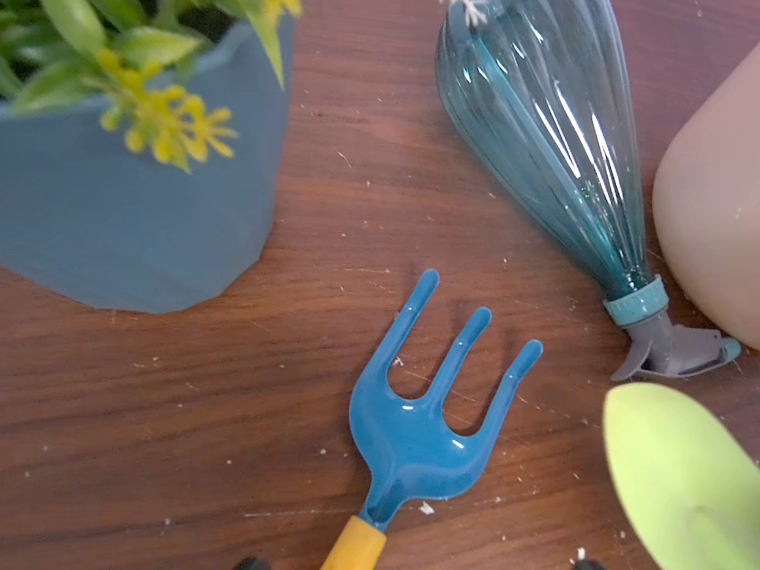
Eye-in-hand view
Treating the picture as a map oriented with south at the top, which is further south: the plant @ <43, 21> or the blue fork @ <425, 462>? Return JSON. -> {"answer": "the plant"}
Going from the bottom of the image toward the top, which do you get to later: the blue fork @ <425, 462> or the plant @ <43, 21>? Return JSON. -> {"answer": "the plant"}
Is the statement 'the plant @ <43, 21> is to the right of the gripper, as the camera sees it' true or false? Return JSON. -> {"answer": "false"}
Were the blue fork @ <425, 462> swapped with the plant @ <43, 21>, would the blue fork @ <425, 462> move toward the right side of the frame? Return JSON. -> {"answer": "no"}
